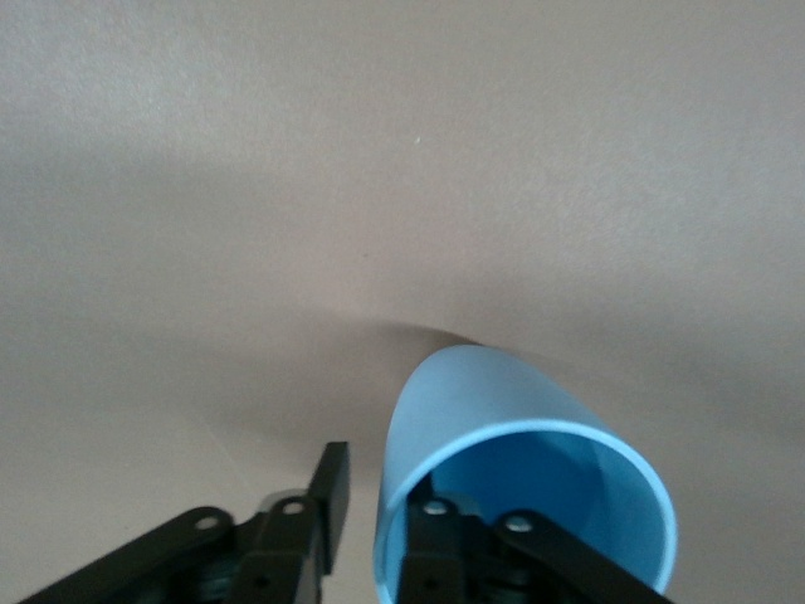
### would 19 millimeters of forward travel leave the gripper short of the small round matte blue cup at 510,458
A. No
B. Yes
B. Yes

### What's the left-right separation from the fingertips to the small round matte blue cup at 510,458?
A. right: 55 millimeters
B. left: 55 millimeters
A. right: 55 millimeters

